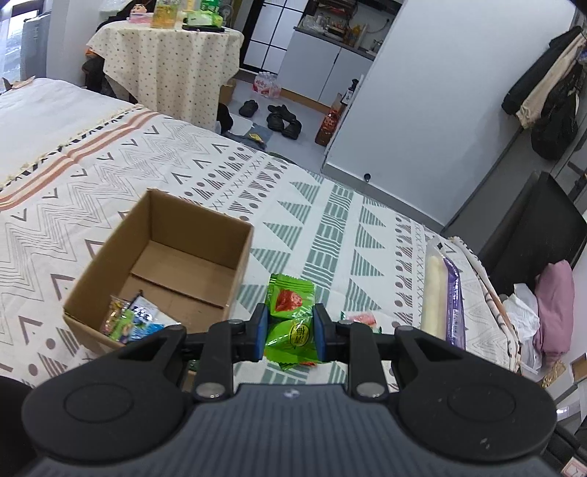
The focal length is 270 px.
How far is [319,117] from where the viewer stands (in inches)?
90.31

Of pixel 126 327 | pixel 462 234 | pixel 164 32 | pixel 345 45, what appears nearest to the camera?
pixel 126 327

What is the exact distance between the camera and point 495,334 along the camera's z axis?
0.426 meters

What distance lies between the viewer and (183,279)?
34.6 centimetres

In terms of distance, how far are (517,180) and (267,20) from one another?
2927mm

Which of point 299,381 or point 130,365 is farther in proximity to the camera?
point 299,381

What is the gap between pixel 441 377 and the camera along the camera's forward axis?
0.058 meters

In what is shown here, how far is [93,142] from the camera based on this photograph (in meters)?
0.495

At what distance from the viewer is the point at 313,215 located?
56.1 cm

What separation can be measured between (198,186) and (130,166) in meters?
0.162

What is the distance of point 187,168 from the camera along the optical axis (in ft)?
1.782

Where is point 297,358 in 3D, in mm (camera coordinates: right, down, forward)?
(4, 59, 131)

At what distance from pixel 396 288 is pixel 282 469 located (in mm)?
490

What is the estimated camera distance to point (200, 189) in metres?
0.510

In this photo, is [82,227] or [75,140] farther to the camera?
[75,140]

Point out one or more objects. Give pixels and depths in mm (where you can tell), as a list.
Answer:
- open cardboard box [191, 253]: 375 mm
- cloth-covered table [169, 62]: 659 mm
- green snack packet [291, 316]: 136 mm
- pink cushion [554, 305]

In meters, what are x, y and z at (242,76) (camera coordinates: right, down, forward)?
(-0.527, -1.819, 2.539)

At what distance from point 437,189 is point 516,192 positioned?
0.540m
